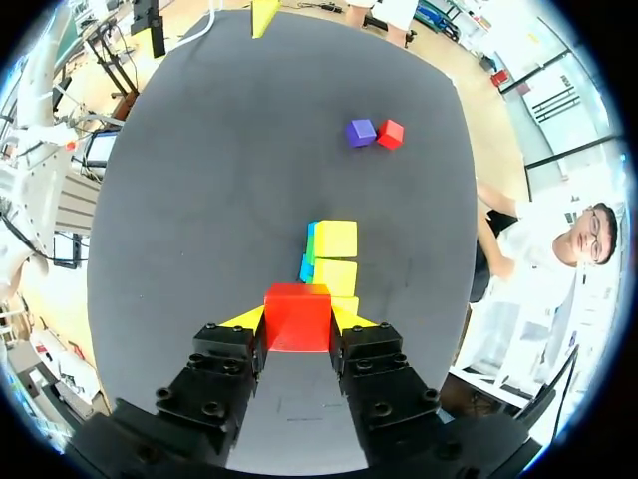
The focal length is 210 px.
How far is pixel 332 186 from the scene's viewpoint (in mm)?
268

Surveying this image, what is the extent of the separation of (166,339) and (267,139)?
30.5 cm

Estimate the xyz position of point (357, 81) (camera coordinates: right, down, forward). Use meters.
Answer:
(0.091, -0.266, 0.294)

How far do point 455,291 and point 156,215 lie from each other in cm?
47.9

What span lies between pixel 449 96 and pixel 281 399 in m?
0.694

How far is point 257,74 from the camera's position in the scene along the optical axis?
0.265m

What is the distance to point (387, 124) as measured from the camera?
264mm

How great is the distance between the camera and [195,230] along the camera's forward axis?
0.234 meters

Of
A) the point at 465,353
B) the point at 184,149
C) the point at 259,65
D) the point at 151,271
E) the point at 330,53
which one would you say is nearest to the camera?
the point at 151,271

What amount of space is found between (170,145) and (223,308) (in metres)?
0.234

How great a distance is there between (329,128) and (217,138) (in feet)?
0.514

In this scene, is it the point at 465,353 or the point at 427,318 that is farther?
the point at 465,353

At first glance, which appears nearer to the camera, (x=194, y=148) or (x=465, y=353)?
(x=194, y=148)

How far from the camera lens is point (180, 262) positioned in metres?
0.227

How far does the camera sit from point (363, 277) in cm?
26.4

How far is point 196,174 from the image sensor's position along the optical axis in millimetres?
239

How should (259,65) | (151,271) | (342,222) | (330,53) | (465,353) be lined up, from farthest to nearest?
(465,353), (330,53), (259,65), (151,271), (342,222)

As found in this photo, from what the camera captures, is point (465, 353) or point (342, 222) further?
point (465, 353)

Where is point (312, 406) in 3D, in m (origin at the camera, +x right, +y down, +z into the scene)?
(0.010, 0.261, 0.236)

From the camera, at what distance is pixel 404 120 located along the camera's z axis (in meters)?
0.302

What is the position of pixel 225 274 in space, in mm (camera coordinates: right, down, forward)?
(-95, 51, 236)

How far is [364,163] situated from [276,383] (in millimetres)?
331

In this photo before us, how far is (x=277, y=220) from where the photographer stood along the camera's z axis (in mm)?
252
